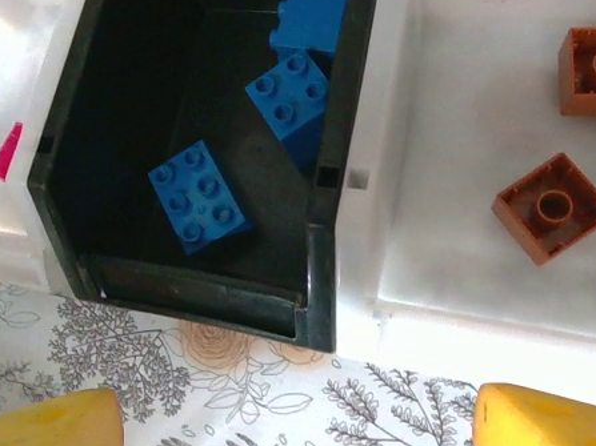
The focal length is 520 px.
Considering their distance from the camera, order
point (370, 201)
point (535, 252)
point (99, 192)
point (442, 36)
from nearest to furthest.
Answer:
1. point (370, 201)
2. point (535, 252)
3. point (99, 192)
4. point (442, 36)

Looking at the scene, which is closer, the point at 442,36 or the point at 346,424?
the point at 346,424

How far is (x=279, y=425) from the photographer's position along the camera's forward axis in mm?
231

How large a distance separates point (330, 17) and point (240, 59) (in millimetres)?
61

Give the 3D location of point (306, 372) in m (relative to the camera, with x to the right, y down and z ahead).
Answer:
(0.004, 0.067, 0.234)

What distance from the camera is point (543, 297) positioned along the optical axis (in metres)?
0.216

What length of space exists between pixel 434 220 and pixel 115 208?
14.7 centimetres

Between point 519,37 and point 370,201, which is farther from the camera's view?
point 519,37

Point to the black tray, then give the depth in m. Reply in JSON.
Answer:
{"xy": [322, 256], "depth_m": 0.173}

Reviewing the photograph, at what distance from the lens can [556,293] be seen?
0.706 feet

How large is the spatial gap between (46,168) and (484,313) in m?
0.186

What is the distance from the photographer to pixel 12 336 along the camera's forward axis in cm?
27.3

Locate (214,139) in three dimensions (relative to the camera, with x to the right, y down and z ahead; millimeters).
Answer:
(-43, -43, 265)

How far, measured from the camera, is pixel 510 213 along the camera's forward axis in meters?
0.209

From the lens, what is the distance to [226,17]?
0.920 ft

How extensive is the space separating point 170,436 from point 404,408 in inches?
4.27

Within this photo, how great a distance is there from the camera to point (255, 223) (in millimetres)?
250

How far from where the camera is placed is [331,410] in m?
0.227
